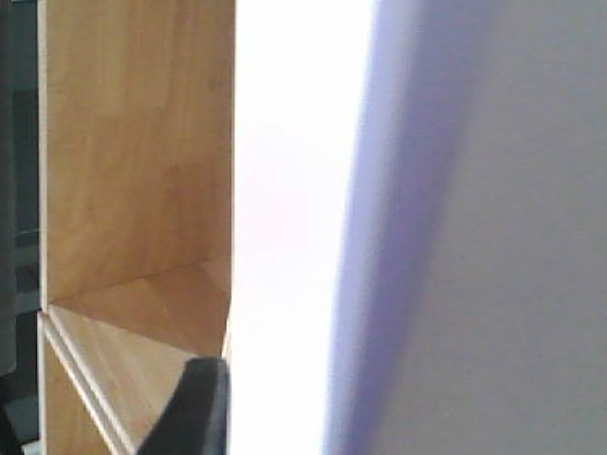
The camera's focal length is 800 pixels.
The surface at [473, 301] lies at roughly 0.135 meters from the camera.
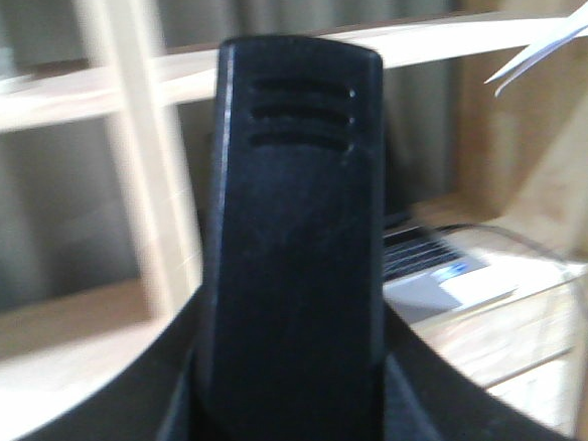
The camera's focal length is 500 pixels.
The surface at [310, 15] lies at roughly 0.799 meters from the camera.
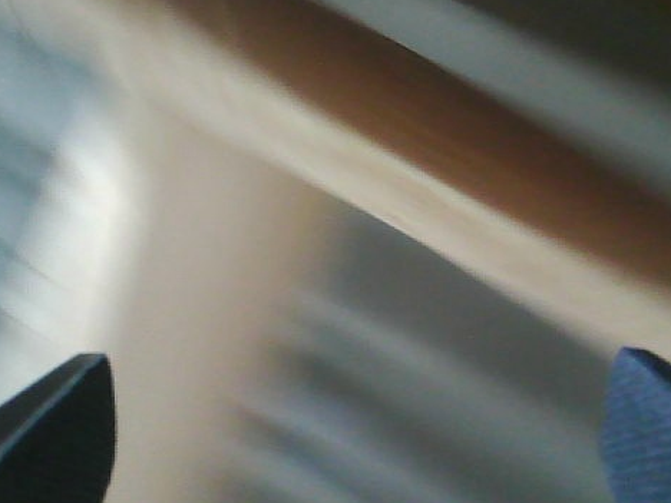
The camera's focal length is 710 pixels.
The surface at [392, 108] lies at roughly 0.272 meters from the camera.
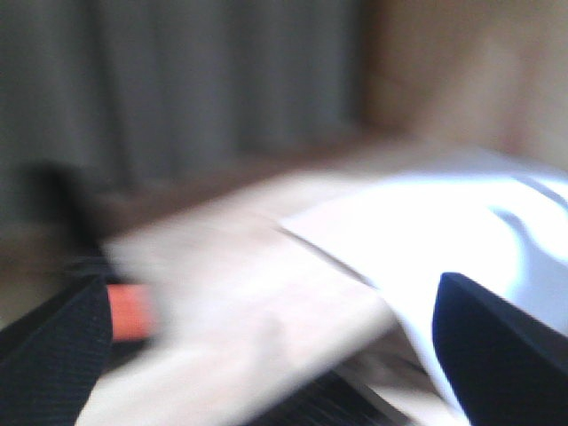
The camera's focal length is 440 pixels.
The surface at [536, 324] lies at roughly 0.082 meters from the camera.
